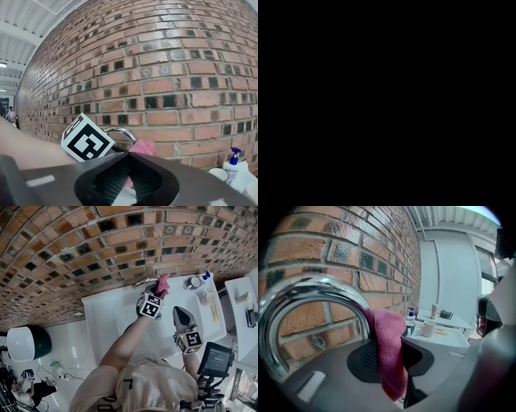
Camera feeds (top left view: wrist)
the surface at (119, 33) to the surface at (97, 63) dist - 20.1cm.
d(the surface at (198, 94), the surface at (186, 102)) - 5.3cm.
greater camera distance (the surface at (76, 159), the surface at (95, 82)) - The surface at (95, 82).
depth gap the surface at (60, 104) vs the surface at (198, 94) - 23.9cm.
